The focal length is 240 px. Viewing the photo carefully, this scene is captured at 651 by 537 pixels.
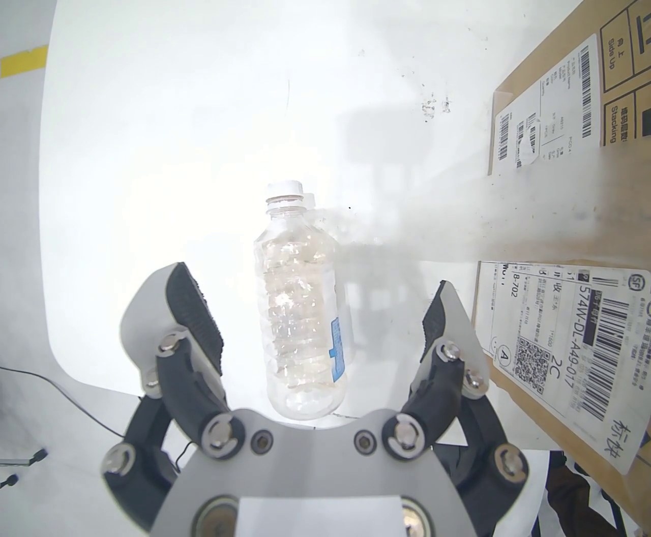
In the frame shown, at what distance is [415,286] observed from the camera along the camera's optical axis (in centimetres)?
22.1

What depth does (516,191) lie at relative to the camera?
0.535ft

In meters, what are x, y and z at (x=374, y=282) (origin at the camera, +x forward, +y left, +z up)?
(0.225, -0.054, -0.011)

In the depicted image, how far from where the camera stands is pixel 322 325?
0.172 meters

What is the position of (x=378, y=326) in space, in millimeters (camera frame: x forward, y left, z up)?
(230, -58, -53)

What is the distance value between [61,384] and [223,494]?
1603 millimetres

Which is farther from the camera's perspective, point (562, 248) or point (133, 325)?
point (562, 248)

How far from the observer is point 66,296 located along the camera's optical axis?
10.39 inches

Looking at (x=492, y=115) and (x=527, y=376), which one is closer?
(x=527, y=376)

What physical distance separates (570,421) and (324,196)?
21.7 centimetres

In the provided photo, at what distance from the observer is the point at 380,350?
9.17 inches

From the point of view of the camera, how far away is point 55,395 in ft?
3.410

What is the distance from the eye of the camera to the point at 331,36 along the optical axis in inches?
7.87

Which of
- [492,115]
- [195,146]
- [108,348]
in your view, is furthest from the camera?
[108,348]

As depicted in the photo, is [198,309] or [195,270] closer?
[198,309]

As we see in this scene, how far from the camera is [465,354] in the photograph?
0.089 m

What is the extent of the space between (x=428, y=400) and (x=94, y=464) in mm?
1744

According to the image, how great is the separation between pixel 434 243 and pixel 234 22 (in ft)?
0.888

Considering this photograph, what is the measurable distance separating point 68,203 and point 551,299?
0.428m

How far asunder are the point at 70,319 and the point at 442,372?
0.381 metres

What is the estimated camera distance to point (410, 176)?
209 millimetres

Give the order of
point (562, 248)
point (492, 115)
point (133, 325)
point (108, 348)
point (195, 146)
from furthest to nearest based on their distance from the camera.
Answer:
point (108, 348), point (195, 146), point (492, 115), point (562, 248), point (133, 325)

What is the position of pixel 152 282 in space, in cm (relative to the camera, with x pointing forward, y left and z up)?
(9.3, 6.4, -0.4)
